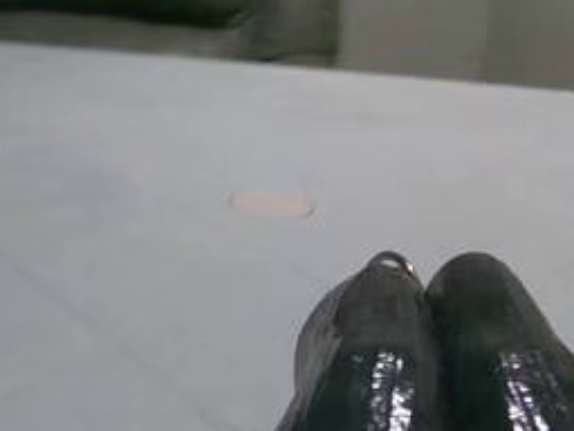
What's the depth of the surface at (59, 306) in this frame in centimeters?
The surface at (59, 306) lies at roughly 38.4 centimeters from the camera.
What's the depth of the surface at (131, 241) in this frame in centimeters?
The surface at (131, 241) lies at roughly 45.6 centimeters from the camera.
What's the depth of the surface at (211, 382) in this frame in centimeters?
The surface at (211, 382) lies at roughly 33.5 centimeters from the camera.
What's the depth of the surface at (68, 88) in this frame in centimeters?
The surface at (68, 88) lies at roughly 84.1 centimeters from the camera.
